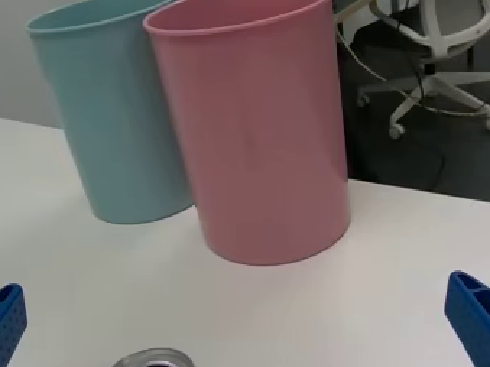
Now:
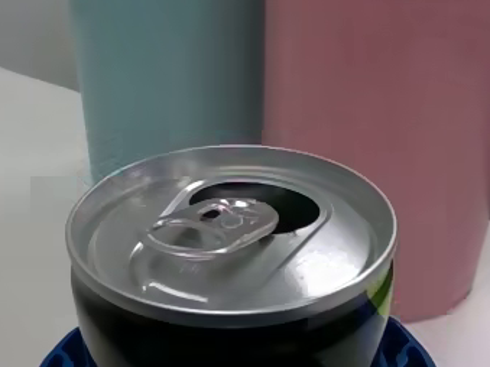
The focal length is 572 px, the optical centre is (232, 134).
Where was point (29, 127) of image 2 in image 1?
[46, 168]
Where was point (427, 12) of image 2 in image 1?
[234, 66]
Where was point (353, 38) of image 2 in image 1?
[199, 88]
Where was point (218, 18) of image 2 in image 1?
[140, 77]
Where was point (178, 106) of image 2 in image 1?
[127, 140]
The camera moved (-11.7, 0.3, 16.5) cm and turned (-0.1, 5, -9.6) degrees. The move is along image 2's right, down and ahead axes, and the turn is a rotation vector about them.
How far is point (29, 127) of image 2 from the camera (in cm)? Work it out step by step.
In image 1: (46, 168)
Lens distortion: small
Corrected for the turn = (46, 168) rotated by (0.1, -5, 9.6) degrees = (-14, 131)
Disparity in x = -14 − 29 = -43 px
Pixels from centre = -14 − 232 = -246 px
Depth = (focal length × move right − pixels from centre × move ahead) / disparity = (572 × (-11.7) − (-246) × 16.5) / (-43) = (-6692.4 − (-4059)) / (-43) = -2633.4 / (-43) = 61.2 cm
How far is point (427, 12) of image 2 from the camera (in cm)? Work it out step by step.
In image 1: (234, 66)
Lens distortion: small
Corrected for the turn = (234, 66) rotated by (0.1, -5, 9.6) degrees = (196, 62)
Disparity in x = 196 − 427 = -231 px
Pixels from centre = 196 − 232 = -36 px
Depth = (focal length × move right − pixels from centre × move ahead) / disparity = (572 × (-11.7) − (-36) × 16.5) / (-231) = (-6692.4 − (-594)) / (-231) = -6098.4 / (-231) = 26.4 cm
